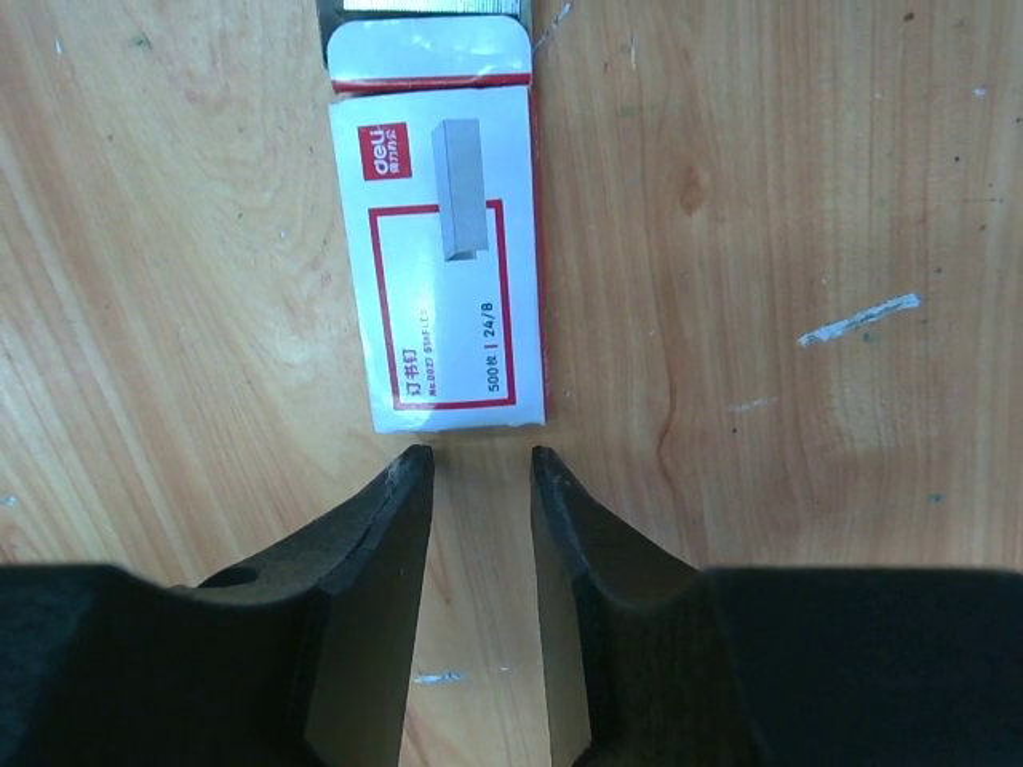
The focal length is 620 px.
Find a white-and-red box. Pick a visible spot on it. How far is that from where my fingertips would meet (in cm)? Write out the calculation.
Where the fingertips would meet: at (480, 461), depth ~ 14.9 cm
White-and-red box: at (435, 147), depth ~ 11.7 cm
Ahead = object depth - fingertip depth = 11.7 - 14.9 = -3.2 cm
Right of the fingertips ~ -0.7 cm
Down from the fingertips ~ -6.3 cm
Total distance = sqrt(ahead**2 + right**2 + down**2) = sqrt((-3.2)**2 + (-0.7)**2 + (-6.3)**2) = 7.1 cm
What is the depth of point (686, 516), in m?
0.154
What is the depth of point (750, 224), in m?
0.131
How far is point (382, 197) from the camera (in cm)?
12.1
